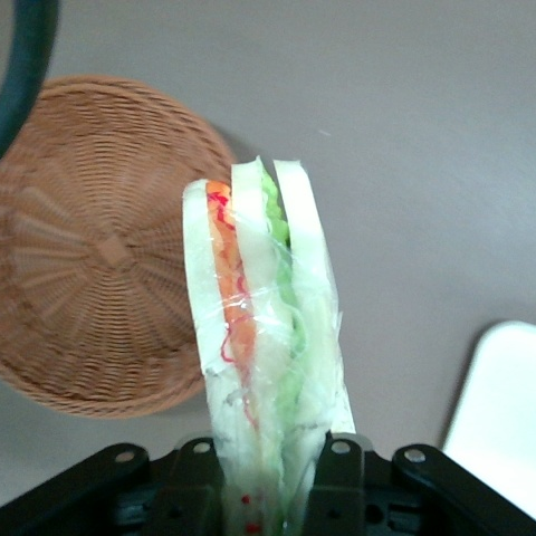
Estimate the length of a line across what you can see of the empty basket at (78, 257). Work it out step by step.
True span ~ 28.9 cm
Edge pixels: (63, 411), (110, 78)
Span in the image = sqrt((110 - 63)**2 + (411 - 78)**2) = 336 px
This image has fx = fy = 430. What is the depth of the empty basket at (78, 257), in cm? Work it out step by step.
Depth = focal length * true span / span in the image = 430 * 28.9 / 336 = 37.0 cm
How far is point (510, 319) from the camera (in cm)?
40.2
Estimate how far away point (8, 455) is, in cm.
45.5
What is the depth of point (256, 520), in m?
0.110
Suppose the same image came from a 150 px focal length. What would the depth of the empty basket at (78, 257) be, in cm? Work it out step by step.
Depth = focal length * true span / span in the image = 150 * 28.9 / 336 = 12.9 cm
